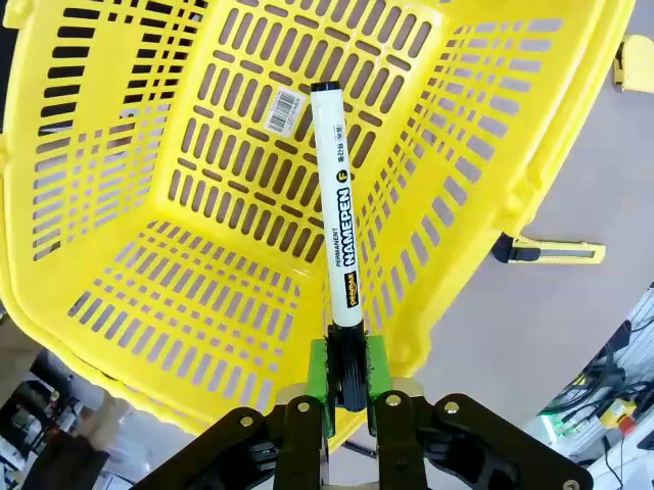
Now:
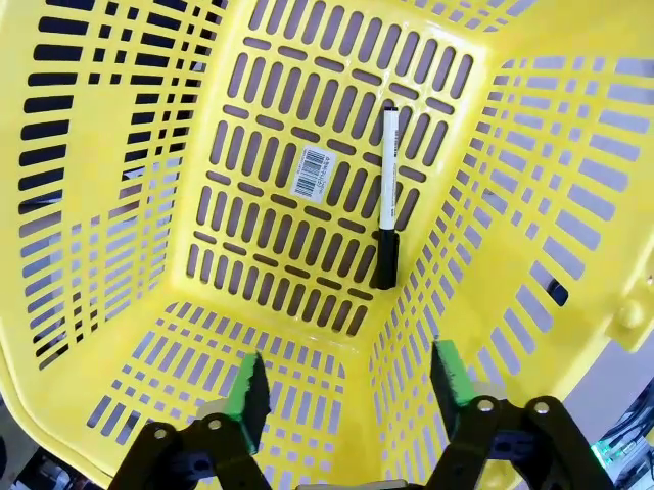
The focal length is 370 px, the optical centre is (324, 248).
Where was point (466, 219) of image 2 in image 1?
[407, 155]
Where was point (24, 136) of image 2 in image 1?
[54, 54]
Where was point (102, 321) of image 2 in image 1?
[91, 226]
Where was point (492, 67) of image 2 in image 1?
[446, 33]
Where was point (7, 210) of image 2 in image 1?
[32, 112]
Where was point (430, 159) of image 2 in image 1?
[387, 107]
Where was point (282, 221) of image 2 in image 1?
[255, 152]
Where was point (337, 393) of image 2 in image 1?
[291, 308]
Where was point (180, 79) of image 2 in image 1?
[180, 25]
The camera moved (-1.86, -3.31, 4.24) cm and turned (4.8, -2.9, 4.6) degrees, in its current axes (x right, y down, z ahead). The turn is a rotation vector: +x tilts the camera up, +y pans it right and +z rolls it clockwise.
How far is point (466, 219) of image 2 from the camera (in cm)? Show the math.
In image 1: (407, 155)
Lens distortion: too large to triangulate
Depth by eye ≈ 21.4 cm
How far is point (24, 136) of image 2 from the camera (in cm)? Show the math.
In image 1: (54, 54)
Lens distortion: too large to triangulate
Depth by eye ≈ 11.6 cm
